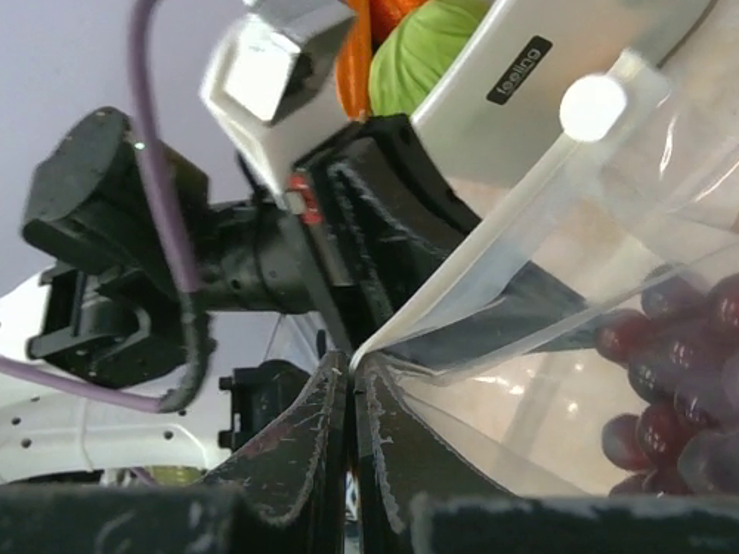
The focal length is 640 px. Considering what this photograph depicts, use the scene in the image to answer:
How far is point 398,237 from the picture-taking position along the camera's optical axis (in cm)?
24.3

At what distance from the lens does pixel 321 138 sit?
0.250m

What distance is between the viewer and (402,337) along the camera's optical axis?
0.156m

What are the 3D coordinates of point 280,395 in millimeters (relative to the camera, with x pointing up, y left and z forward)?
(-93, 70, 506)

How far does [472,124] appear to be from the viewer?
15.10 inches

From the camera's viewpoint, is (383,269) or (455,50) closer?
(383,269)

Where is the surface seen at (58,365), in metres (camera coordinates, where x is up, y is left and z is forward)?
(-0.048, 0.167, 0.342)

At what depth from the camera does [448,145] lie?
0.392 m

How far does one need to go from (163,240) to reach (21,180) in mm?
504

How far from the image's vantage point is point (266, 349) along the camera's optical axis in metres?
0.867

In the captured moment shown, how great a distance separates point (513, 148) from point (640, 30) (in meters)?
0.100

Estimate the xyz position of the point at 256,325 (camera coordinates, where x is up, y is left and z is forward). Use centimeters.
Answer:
(-6.4, 15.0, 85.0)

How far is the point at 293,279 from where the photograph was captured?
27.4cm

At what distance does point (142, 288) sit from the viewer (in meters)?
0.299

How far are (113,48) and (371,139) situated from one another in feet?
1.698

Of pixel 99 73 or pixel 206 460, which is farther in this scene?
pixel 99 73

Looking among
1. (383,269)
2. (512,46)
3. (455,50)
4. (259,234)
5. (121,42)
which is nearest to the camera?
(383,269)

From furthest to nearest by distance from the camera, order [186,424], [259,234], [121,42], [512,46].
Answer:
[121,42], [186,424], [512,46], [259,234]

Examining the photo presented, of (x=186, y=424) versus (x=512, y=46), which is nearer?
(x=512, y=46)

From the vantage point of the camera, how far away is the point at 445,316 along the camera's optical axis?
0.538ft

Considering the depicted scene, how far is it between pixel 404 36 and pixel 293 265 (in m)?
0.196

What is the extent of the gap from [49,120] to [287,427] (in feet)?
2.207

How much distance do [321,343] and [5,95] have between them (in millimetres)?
404
